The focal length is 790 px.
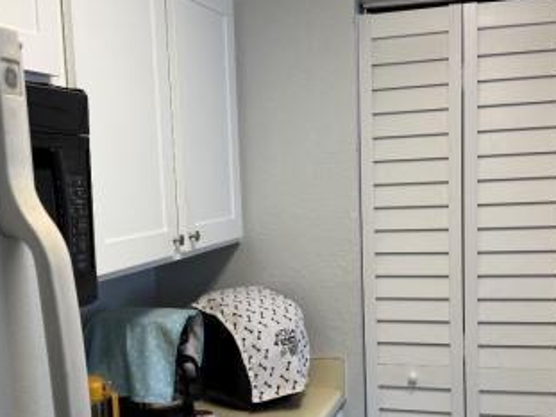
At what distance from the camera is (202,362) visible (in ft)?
6.71

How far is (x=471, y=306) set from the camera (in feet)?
7.17

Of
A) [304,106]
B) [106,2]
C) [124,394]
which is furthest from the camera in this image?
[304,106]

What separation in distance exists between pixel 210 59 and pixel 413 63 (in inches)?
22.0

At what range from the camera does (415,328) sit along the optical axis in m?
2.24

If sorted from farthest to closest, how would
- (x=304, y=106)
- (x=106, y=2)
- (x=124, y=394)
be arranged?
(x=304, y=106)
(x=124, y=394)
(x=106, y=2)

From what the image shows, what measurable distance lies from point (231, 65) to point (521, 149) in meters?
0.84

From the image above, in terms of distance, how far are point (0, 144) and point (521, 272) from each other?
178 centimetres

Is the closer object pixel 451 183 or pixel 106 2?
pixel 106 2

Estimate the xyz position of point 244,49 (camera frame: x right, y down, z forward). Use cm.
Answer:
(-10, -46, 234)

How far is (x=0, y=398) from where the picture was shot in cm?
59

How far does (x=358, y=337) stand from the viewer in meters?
2.28

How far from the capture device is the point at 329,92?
2274 millimetres

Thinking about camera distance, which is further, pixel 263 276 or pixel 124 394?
pixel 263 276

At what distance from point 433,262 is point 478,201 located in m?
0.21

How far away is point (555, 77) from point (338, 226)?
706 millimetres

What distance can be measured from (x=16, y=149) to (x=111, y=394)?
53.0 inches

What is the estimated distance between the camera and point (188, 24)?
80.4 inches

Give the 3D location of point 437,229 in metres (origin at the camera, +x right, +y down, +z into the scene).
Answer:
(0.45, 0.06, 2.21)

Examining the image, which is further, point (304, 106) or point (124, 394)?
point (304, 106)

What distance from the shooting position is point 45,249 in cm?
60

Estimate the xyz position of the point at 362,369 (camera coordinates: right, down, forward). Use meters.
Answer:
(0.25, 0.47, 2.28)

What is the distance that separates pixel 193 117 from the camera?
80.7 inches
